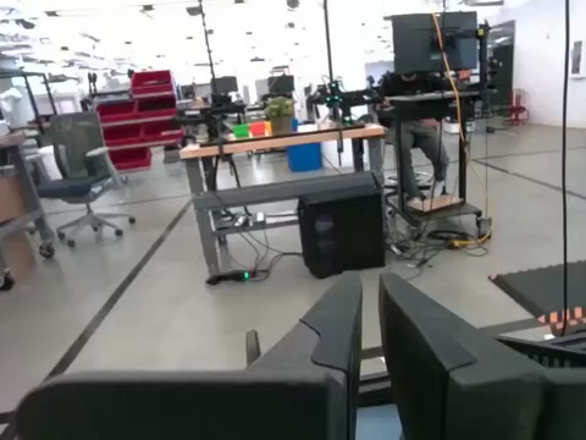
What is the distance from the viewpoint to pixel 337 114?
260.6cm

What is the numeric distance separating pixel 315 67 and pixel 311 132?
124.59 inches

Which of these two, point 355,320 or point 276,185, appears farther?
point 276,185

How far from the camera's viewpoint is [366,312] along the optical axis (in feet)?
6.31

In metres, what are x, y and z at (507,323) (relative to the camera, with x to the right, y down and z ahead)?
(0.969, 0.467, 1.683)

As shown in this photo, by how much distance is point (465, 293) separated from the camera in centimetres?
196.8

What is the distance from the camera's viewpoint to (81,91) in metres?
5.06

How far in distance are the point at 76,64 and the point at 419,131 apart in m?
4.26

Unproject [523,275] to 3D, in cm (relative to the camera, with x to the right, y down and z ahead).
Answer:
(127.2, 30.7, 205.1)

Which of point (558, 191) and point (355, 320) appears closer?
point (355, 320)

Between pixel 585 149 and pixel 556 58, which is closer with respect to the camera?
pixel 585 149

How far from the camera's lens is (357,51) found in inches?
178.01

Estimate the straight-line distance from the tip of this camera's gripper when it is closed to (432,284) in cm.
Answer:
216.9

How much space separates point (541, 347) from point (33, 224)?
11.991 feet

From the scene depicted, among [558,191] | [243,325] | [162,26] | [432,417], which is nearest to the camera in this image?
[432,417]

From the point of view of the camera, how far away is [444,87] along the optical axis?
251.1cm

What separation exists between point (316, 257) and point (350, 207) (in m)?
0.35

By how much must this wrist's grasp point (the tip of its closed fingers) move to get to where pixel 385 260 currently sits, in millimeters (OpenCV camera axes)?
(565, 239, 2347)

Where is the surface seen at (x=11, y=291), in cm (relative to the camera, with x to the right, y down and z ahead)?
(-179.5, 46.0, 271.5)

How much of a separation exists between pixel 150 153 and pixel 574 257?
4641mm

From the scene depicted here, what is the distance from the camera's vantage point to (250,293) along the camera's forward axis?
2.26 meters

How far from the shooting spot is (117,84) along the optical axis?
515.4cm

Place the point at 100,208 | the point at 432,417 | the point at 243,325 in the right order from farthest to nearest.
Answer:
the point at 100,208
the point at 243,325
the point at 432,417

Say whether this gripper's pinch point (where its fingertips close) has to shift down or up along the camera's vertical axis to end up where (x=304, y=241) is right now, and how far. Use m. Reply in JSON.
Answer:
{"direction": "down", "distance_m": 0.103}

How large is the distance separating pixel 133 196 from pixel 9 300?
2293 millimetres

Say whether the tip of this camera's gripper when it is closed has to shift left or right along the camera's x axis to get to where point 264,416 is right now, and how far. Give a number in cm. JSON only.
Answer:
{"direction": "left", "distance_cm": 2.4}

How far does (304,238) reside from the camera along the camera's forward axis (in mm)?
2283
